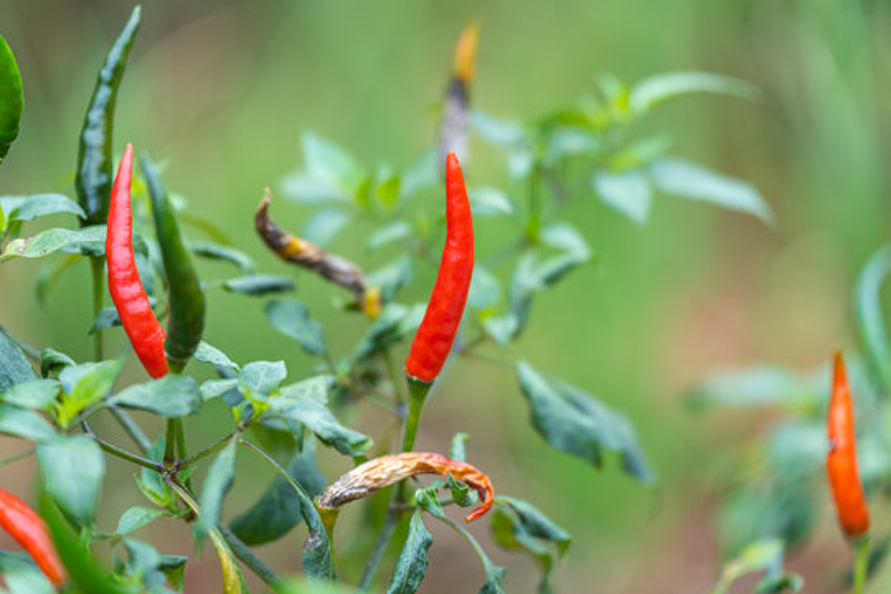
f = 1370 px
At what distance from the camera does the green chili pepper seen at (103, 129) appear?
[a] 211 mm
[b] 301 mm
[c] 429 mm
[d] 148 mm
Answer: b
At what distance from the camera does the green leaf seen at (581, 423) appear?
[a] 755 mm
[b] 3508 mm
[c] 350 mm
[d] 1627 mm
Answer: c
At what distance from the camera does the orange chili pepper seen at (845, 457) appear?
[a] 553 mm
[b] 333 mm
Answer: b
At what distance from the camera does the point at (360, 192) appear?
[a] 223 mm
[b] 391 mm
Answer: b
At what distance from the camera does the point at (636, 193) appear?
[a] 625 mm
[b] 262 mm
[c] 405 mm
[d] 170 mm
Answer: c
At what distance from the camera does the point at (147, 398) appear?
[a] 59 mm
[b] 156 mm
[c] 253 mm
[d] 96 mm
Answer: c
